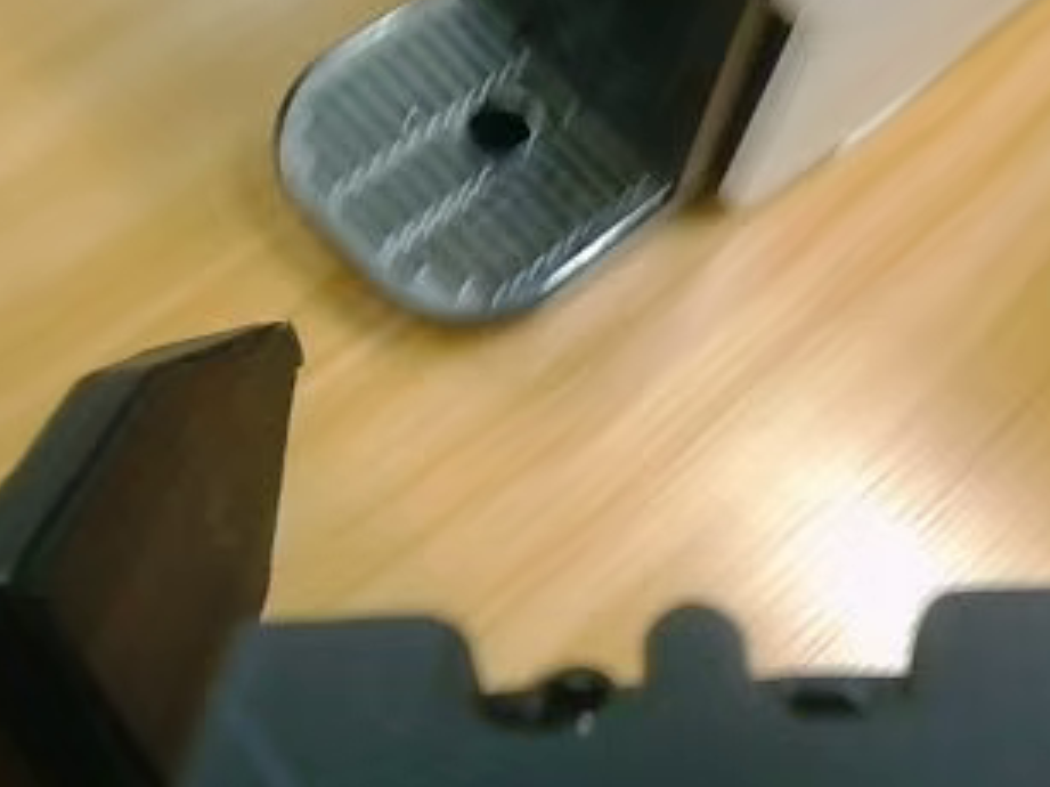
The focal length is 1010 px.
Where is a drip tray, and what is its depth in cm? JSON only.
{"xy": [442, 148], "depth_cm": 25.6}
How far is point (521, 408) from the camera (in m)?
0.267
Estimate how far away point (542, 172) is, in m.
0.259
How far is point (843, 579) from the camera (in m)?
0.270
